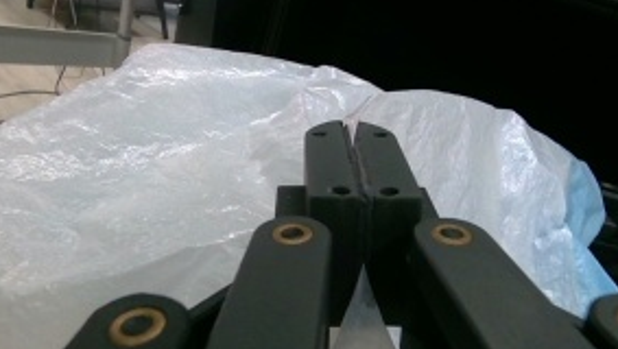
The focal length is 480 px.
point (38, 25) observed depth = 308 cm
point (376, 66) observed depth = 156 cm
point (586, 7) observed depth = 106 cm
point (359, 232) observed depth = 9 cm
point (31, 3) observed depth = 339 cm
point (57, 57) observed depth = 187 cm
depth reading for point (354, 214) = 9 cm
